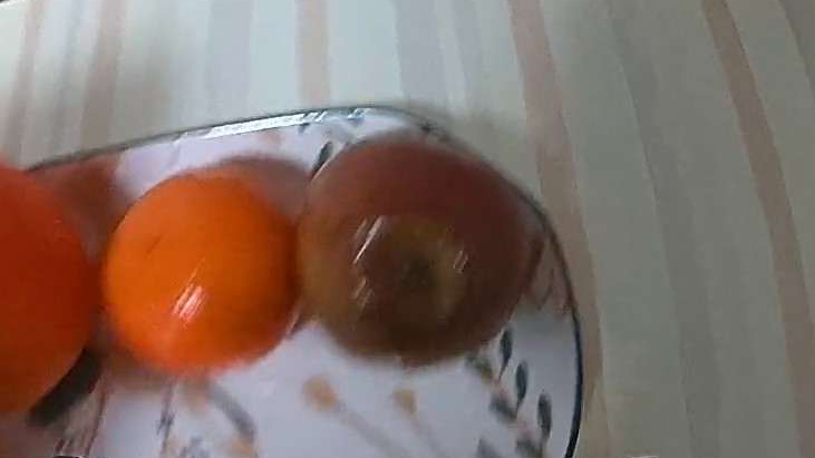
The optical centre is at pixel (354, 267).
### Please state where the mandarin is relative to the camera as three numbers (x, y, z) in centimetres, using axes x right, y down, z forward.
(-4.1, -0.1, 18.6)

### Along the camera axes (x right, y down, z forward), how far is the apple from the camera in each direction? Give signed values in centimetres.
(1.5, -0.7, 16.3)

